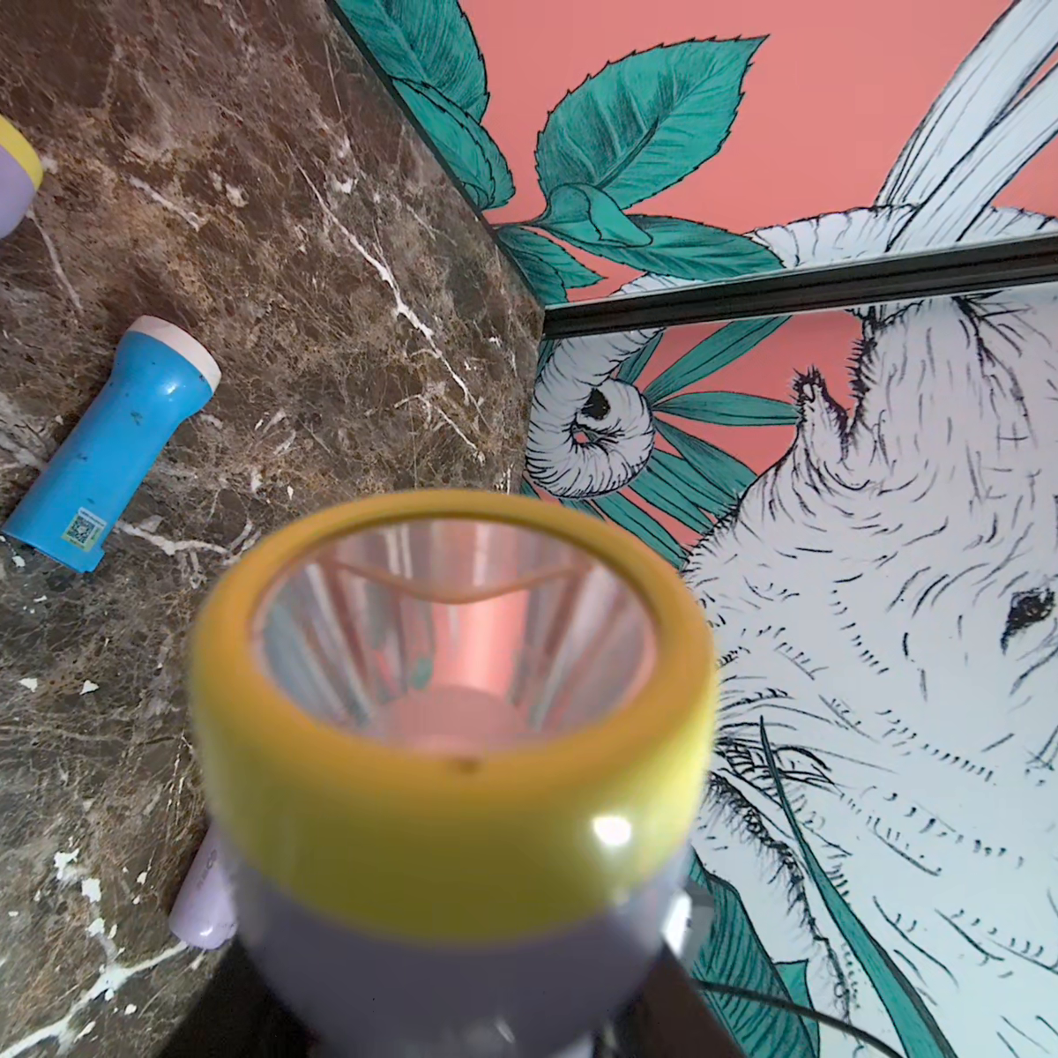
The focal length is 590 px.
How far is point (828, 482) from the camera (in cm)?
63.7
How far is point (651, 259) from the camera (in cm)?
70.3
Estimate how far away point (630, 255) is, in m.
0.704
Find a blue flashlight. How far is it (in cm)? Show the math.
Position in the image: (163, 380)
Endpoints: (48, 555), (187, 334)
Size in the image = sqrt((187 - 48)^2 + (555 - 334)^2) = 261 px
Actual size ≈ 11.4 cm
Depth = focal length * actual size / size in the image = 590 * 11.4 / 261 = 25.8 cm
